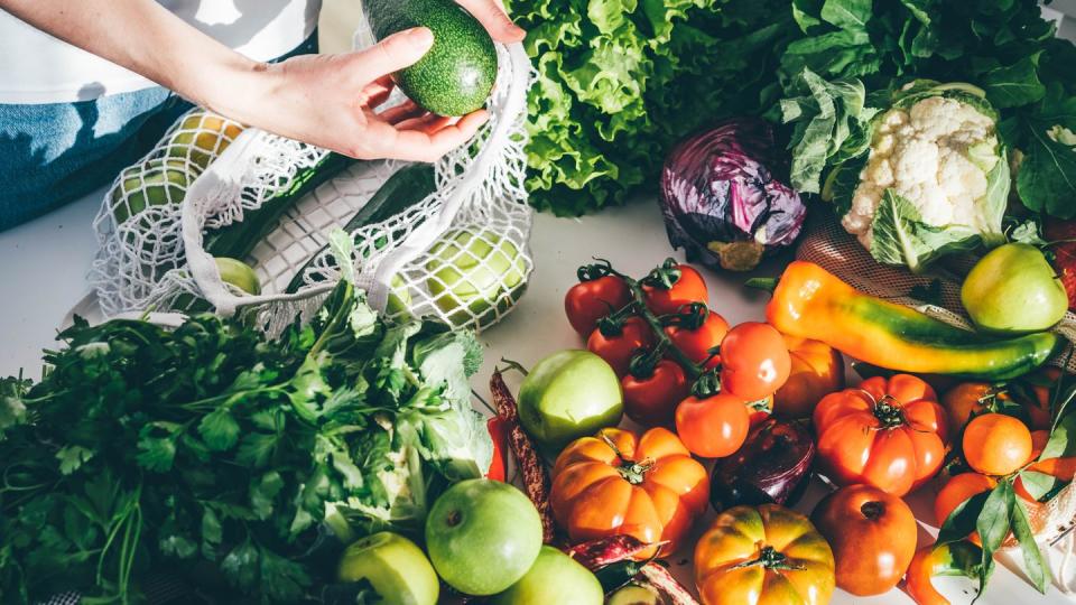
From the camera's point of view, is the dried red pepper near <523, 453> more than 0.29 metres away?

Yep

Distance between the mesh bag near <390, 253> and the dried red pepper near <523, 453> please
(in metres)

My estimate is 0.160 metres.

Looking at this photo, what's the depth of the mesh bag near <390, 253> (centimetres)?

It's 71.7 centimetres away.

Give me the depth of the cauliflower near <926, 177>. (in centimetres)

Its depth is about 76.2 centimetres.

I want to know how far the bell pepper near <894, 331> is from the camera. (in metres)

Maybe 0.751 metres.

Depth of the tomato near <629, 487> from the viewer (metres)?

Somewhere near 0.666 metres.

